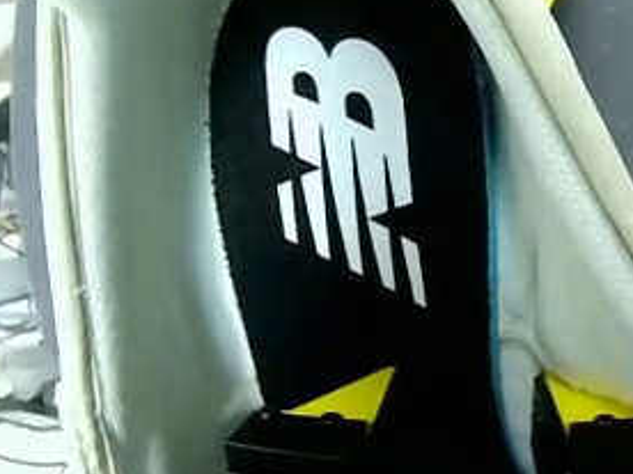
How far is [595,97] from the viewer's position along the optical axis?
10.7 centimetres

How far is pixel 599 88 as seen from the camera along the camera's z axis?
0.347ft

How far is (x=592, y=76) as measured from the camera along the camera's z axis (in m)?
0.106

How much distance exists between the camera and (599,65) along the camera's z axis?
105 mm

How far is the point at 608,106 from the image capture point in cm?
10.6
